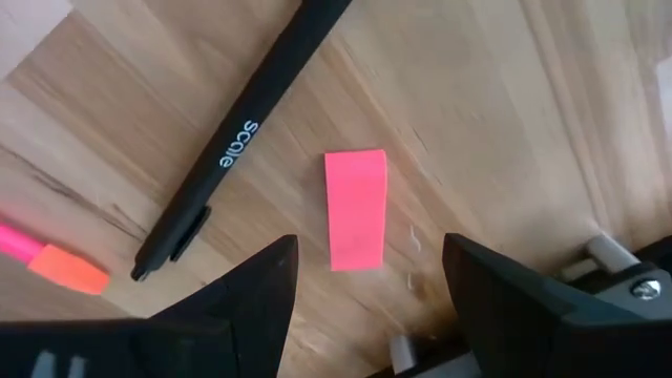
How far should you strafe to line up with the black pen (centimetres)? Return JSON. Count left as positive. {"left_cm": 4.2}
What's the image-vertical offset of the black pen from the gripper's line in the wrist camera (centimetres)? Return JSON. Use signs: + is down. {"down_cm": -3.7}
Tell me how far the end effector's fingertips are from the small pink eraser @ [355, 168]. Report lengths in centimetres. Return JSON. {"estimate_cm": 2.8}
